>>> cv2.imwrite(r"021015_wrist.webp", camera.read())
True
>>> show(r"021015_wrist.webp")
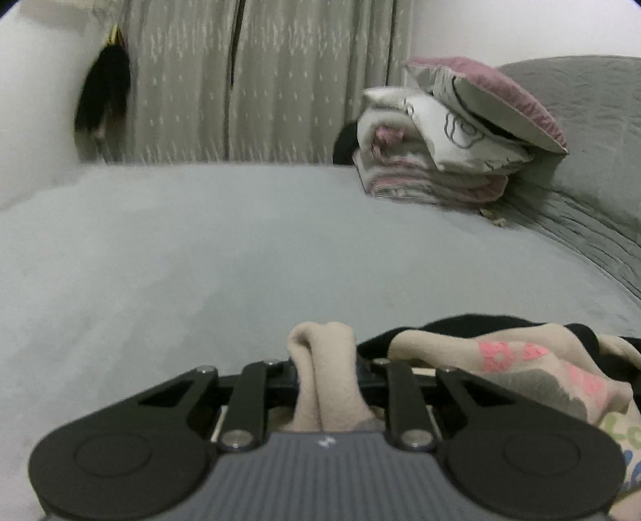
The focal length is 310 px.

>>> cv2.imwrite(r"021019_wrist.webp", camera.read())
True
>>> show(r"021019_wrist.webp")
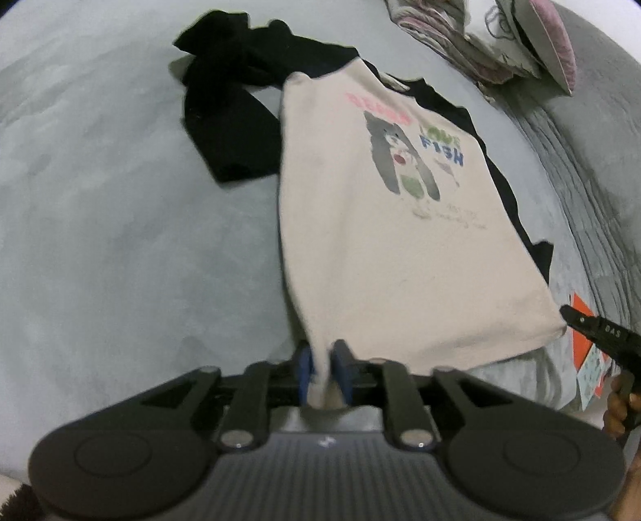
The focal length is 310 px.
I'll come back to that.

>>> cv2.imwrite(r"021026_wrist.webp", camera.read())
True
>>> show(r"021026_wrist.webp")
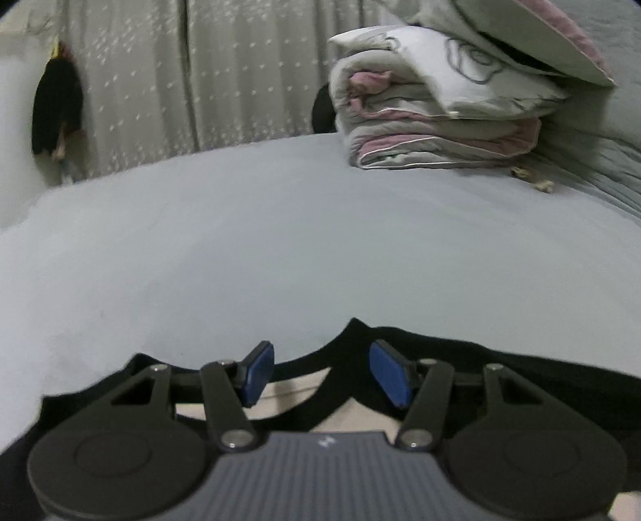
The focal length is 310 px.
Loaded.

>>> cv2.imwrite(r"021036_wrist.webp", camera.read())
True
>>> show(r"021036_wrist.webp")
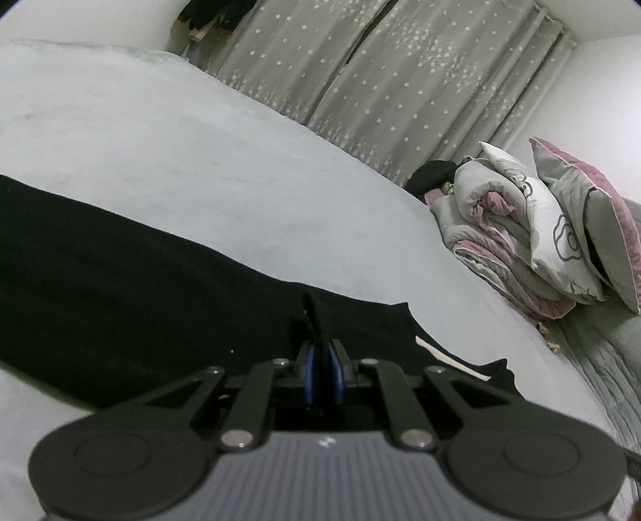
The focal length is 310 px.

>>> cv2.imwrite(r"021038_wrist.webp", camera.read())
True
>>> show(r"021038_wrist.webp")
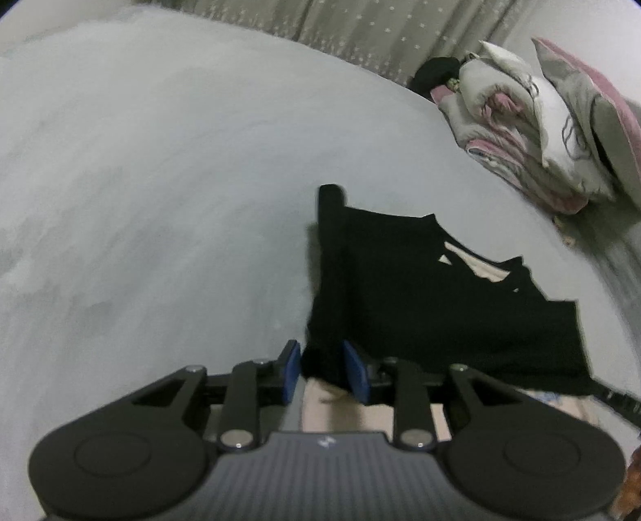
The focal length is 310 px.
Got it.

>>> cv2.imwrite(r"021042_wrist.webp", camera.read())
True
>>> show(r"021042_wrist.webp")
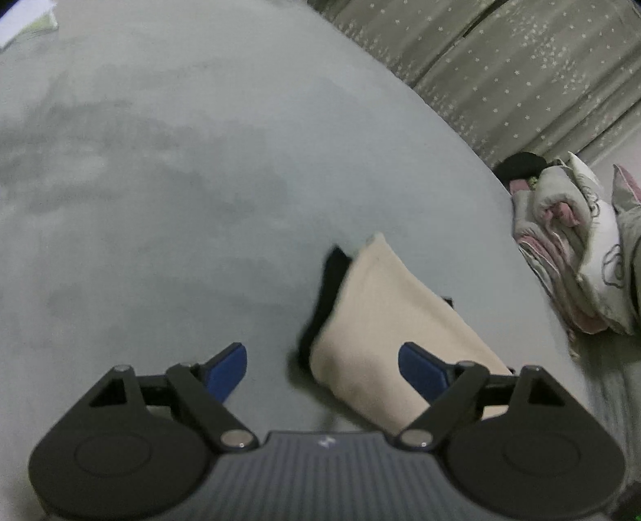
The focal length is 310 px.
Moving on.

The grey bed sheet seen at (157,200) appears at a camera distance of 204 millimetres.
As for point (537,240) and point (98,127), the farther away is point (537,240).
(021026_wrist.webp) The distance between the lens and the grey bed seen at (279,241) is 336 millimetres.
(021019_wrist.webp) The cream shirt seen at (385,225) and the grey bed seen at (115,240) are 202 millimetres apart.
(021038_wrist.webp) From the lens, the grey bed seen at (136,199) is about 188 millimetres away.
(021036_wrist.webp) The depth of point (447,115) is 2006 millimetres.
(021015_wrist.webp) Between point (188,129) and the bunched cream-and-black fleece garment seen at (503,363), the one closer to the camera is the bunched cream-and-black fleece garment seen at (503,363).
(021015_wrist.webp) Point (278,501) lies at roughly 40 millimetres from the camera.
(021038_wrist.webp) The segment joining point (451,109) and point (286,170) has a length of 937 millimetres.
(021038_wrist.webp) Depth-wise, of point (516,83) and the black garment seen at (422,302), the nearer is the black garment seen at (422,302).
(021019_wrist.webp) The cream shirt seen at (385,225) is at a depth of 251 millimetres.
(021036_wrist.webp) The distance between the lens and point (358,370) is 105 millimetres.
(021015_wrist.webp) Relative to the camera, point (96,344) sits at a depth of 231 millimetres.
